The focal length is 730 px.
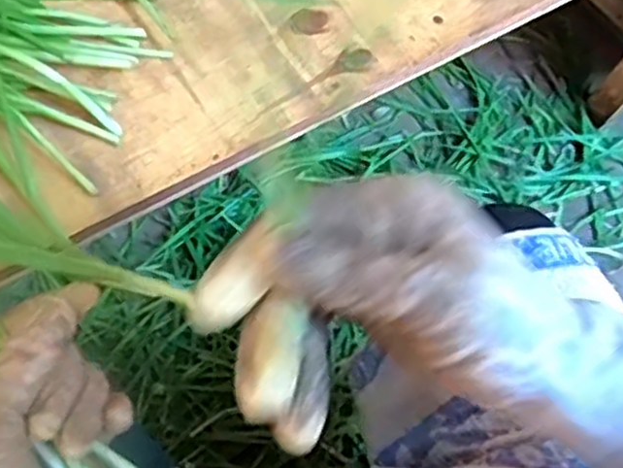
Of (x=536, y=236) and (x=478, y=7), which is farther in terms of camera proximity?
(x=536, y=236)

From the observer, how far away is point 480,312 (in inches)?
9.29

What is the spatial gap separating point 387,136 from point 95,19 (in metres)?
0.791

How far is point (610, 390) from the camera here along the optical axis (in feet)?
0.868

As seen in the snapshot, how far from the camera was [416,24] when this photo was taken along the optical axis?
1.556 feet

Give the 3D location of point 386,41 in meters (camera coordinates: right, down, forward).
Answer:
(0.048, -0.123, 0.466)

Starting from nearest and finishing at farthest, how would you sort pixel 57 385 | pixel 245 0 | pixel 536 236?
pixel 57 385 → pixel 245 0 → pixel 536 236

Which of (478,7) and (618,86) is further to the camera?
(618,86)

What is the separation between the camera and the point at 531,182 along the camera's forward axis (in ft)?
3.835

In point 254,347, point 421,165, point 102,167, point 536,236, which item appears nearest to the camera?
point 254,347

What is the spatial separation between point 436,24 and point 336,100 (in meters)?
0.094

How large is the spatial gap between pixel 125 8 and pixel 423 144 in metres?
0.789

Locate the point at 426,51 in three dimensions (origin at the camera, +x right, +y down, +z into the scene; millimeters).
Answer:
(72, -116, 467)

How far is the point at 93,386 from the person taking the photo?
318 mm

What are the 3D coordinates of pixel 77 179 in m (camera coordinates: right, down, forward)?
(-0.127, -0.029, 0.381)

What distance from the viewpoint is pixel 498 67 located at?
1291mm

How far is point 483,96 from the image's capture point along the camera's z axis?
125.2 cm

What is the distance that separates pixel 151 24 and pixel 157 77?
3.9cm

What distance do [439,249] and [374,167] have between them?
0.902m

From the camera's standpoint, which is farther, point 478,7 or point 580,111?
point 580,111

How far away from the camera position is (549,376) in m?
0.253

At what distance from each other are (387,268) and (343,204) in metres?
0.025

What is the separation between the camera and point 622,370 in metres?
0.268
